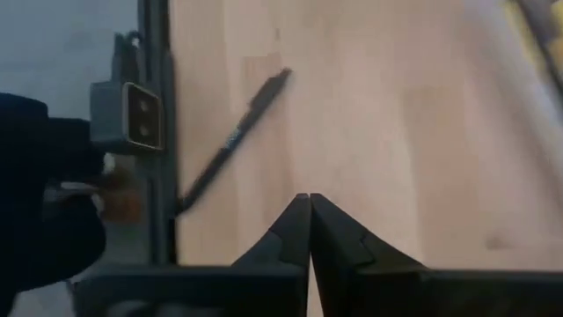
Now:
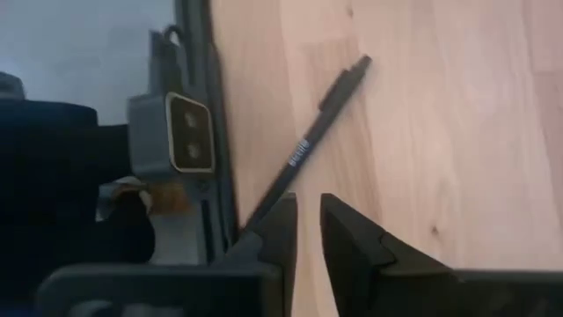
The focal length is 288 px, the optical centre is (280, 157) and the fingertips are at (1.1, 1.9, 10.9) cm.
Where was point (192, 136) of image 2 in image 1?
[143, 119]
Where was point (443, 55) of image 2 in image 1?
[342, 73]
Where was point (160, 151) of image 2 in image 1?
[116, 127]
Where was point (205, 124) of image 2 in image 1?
[156, 110]
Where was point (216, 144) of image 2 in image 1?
[165, 129]
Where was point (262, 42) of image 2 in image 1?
[209, 52]
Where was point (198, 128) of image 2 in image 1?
[149, 111]
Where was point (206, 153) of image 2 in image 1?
[155, 133]
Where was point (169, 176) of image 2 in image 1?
[122, 146]
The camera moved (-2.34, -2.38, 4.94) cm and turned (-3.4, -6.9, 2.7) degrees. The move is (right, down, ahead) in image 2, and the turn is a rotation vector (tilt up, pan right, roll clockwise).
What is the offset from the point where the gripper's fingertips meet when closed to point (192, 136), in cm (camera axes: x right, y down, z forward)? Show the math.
Same point in image 1: (143, 119)
Lens distortion: small
With the camera's turn undone = (143, 119) rotated by (3.4, 6.9, -2.7) degrees = (181, 109)
Disparity in y = 109 - 136 = -27 px
Pixels from centre = 109 - 157 = -48 px
Depth = (focal length * move down - pixels from centre * move ahead) / disparity = (288 * (-2.38) - (-48) * 4.94) / (-27) = (-685.44 - (-237.12)) / (-27) = -448.32 / (-27) = 16.6 cm
Right of the camera = (x - centre x) * depth / focal length = (192 - 280) * 16.6 / 288 = -5.1 cm
Down from the camera = (y - centre y) * depth / focal length = (136 - 157) * 16.6 / 288 = -1.2 cm
Offset = (right, down, depth) - fingertips = (-5.1, -1.2, 16.6) - (1.1, 1.9, 10.9) = (-6.2, -3.1, 5.7) cm
Between the fingers? no
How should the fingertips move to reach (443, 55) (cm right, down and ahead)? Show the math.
Same point in image 1: (342, 73)
Lens distortion: small
With the camera's turn undone = (342, 73) rotated by (3.4, 6.9, -2.7) degrees = (376, 47)
Disparity in x = 376 - 443 = -67 px
Pixels from centre = 376 - 280 = 96 px
Depth = (focal length * move right - pixels from centre * move ahead) / disparity = (288 * (-2.34) - 96 * 4.94) / (-67) = (-673.92 - 474.24) / (-67) = -1148.16 / (-67) = 17.1 cm
Right of the camera = (x - centre x) * depth / focal length = (443 - 280) * 17.1 / 288 = 9.7 cm
Down from the camera = (y - centre y) * depth / focal length = (55 - 157) * 17.1 / 288 = -6.1 cm
Offset = (right, down, depth) - fingertips = (9.7, -6.1, 17.1) - (1.1, 1.9, 10.9) = (8.6, -8.0, 6.2) cm
Between the fingers? no
